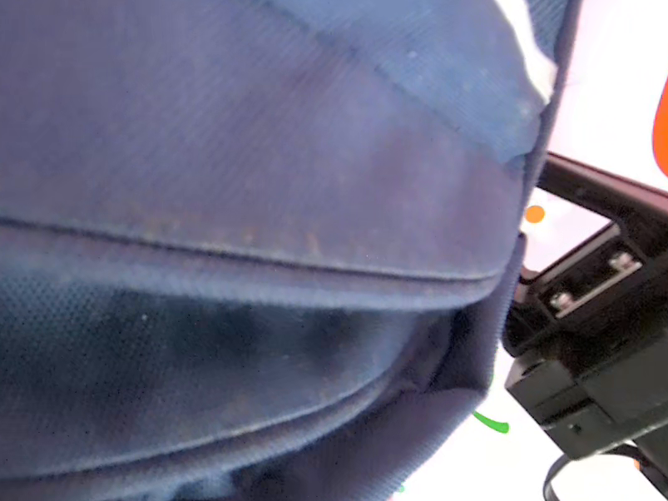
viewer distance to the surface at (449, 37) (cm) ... 9.6
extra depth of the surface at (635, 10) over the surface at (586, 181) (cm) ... 48.1
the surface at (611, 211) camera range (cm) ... 22.7
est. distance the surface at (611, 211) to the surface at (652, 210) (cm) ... 1.0
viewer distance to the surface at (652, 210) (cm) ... 22.3
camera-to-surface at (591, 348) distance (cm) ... 22.6
